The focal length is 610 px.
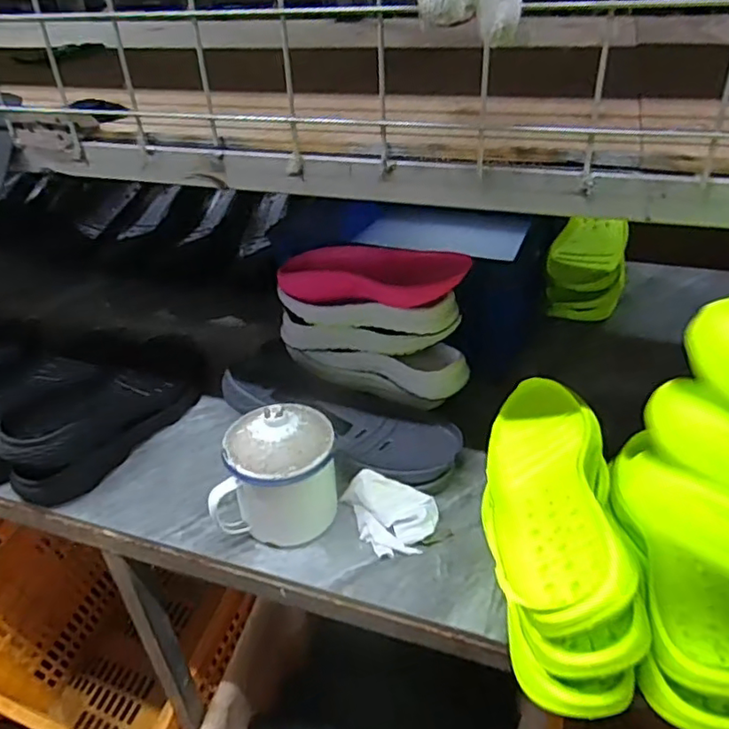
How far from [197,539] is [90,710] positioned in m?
0.96

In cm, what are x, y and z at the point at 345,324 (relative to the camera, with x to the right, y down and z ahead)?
(-2.3, -4.8, 73.0)

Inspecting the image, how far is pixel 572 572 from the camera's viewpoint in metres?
0.44

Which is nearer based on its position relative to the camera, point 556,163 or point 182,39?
point 556,163

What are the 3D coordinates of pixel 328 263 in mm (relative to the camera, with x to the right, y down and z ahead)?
(-44, -124, 755)

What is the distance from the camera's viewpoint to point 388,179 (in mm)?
436

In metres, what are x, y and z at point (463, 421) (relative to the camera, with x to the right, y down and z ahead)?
(0.124, 0.071, 0.763)

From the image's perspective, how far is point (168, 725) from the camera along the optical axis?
2.914ft

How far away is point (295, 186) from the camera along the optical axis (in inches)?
18.29

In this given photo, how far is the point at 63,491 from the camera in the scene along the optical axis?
2.186 ft

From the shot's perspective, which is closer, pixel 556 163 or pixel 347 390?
pixel 556 163

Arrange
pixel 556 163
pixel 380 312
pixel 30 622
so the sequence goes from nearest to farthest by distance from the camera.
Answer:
1. pixel 556 163
2. pixel 380 312
3. pixel 30 622

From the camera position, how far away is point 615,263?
0.93 metres

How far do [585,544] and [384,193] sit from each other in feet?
0.98

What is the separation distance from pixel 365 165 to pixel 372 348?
31.6 cm

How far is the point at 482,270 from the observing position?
2.430 ft

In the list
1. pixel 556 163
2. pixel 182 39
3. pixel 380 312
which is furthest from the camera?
pixel 182 39

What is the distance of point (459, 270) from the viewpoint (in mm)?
680

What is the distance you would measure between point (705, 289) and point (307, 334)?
676 millimetres

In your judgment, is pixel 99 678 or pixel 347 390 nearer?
pixel 347 390

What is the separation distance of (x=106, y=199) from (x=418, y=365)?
0.88 metres

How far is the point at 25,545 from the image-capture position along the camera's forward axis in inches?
48.04

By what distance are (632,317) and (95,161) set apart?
0.79 m
